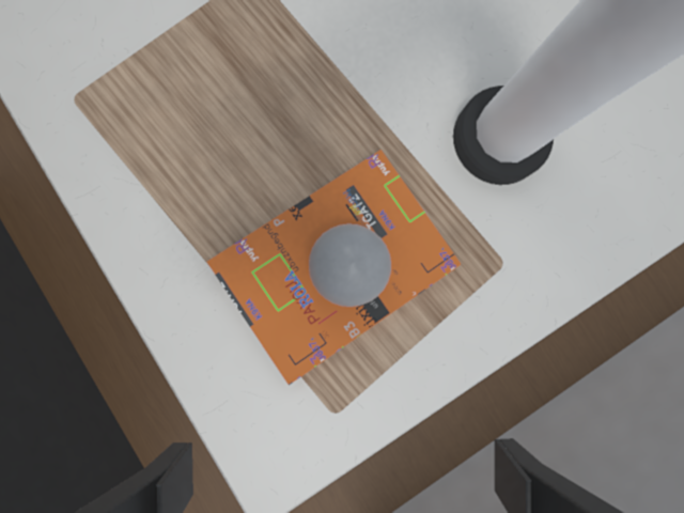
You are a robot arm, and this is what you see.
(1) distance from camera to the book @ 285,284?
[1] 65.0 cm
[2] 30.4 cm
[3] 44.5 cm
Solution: 3
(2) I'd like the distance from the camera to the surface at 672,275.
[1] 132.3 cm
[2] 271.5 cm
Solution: 1
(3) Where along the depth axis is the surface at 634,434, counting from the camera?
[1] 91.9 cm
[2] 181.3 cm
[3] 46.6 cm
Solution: 1
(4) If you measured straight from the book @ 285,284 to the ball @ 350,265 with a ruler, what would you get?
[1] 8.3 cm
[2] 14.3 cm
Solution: 1
